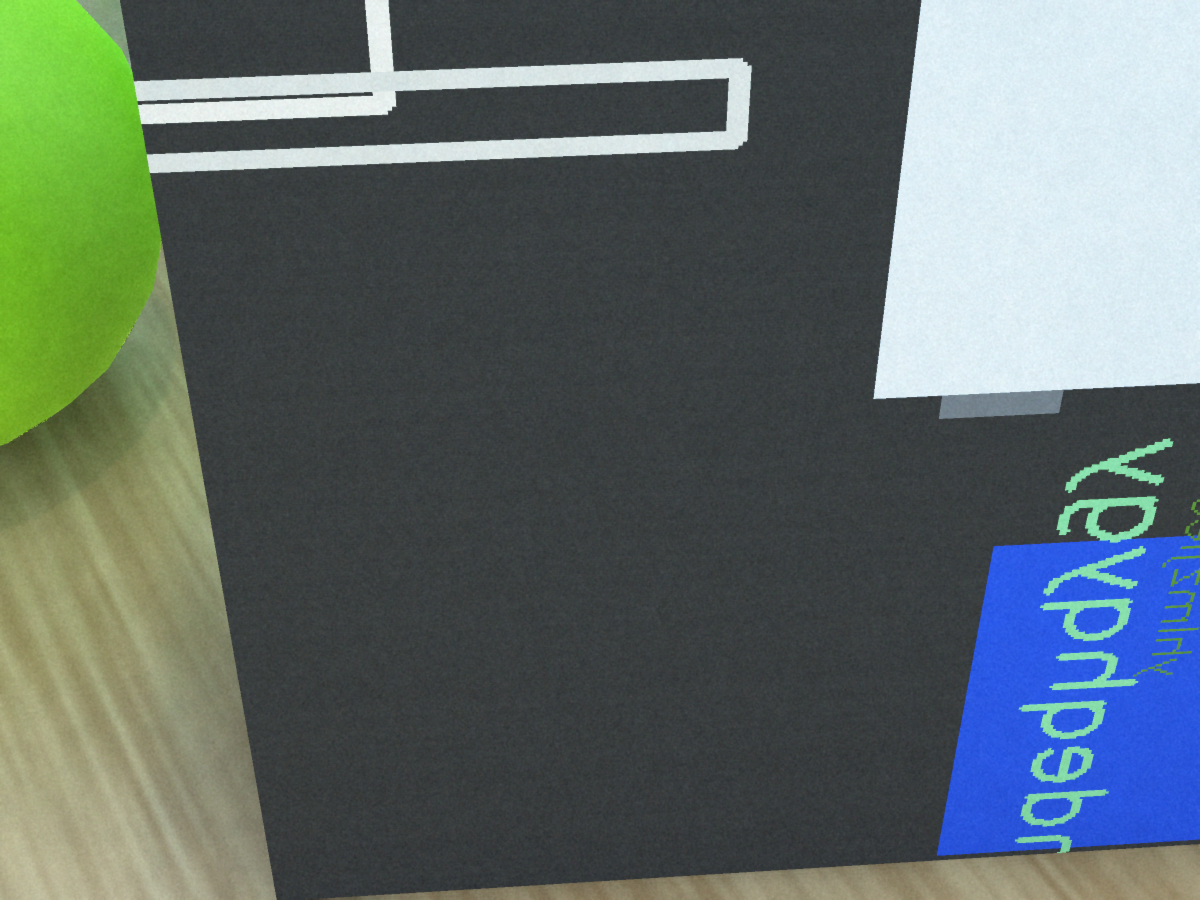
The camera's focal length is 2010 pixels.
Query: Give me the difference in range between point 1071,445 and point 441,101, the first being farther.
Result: Approximately 1.3 in.
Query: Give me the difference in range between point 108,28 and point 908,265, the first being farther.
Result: Approximately 7.4 in.
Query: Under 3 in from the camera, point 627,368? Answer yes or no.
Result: No.
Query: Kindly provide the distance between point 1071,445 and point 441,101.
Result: About 2.9 in apart.
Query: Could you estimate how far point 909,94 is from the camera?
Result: The camera is 6.8 in from point 909,94.
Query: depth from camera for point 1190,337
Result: The depth is 7.6 in.
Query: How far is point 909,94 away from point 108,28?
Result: Estimated: 9.3 in.
